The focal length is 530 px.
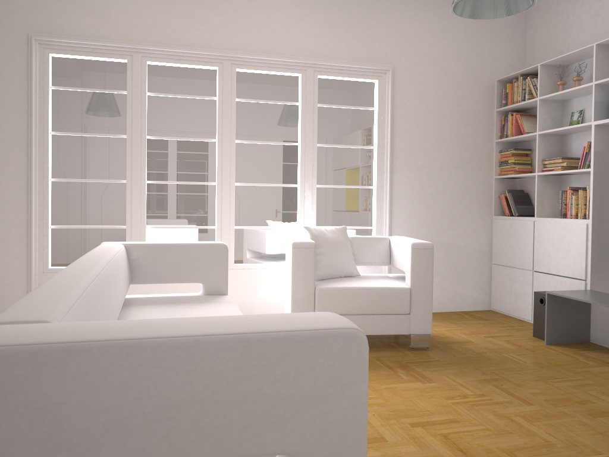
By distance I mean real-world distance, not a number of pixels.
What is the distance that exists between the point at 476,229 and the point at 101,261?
4354 mm

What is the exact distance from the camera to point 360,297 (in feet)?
13.0

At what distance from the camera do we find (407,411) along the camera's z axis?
2849mm

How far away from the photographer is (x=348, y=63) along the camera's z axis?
5.17 m

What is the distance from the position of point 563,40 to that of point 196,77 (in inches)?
142

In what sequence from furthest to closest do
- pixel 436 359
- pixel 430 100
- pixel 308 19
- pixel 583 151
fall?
pixel 430 100 > pixel 308 19 > pixel 583 151 > pixel 436 359

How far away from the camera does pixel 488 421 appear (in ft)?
8.96

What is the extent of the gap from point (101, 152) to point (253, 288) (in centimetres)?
185

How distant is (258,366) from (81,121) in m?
4.19

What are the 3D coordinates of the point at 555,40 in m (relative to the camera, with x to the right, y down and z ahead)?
(2.53, -1.78, 5.32)

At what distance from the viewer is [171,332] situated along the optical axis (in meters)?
1.04

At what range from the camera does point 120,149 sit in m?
4.72

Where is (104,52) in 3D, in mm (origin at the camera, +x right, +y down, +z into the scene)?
(-1753, -1448, 4619)

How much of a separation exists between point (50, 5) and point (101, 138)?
1.19 metres

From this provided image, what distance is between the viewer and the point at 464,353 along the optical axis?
3987mm

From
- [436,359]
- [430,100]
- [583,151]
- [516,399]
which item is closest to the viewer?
[516,399]

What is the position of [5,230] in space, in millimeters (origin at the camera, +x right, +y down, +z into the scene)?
(-2528, 111, 4452)

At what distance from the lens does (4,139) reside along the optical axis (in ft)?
14.5

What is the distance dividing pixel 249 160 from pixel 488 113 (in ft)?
8.64

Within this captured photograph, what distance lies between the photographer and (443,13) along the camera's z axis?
548 centimetres

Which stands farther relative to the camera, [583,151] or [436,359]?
[583,151]

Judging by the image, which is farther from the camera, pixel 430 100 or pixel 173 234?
pixel 430 100
